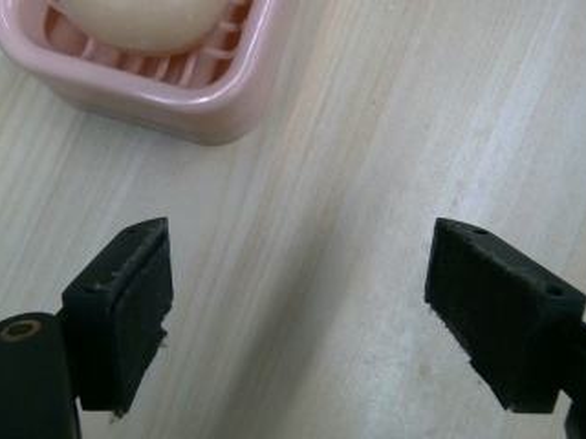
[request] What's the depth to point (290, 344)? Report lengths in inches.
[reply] 5.7
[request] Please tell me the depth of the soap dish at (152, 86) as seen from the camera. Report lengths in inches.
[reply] 4.4
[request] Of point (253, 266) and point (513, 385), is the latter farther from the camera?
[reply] no
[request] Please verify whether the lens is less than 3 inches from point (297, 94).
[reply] no
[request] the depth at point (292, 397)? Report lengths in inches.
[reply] 5.7
